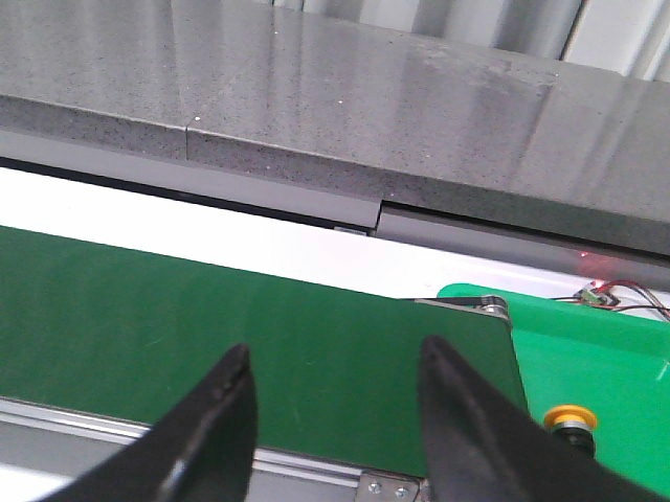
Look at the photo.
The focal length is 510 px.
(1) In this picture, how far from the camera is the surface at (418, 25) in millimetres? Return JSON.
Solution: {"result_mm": 1029}
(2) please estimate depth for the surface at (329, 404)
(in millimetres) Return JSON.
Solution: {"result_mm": 328}
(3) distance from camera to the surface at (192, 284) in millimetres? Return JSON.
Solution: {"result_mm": 396}
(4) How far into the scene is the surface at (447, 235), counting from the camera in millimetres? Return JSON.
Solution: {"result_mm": 605}
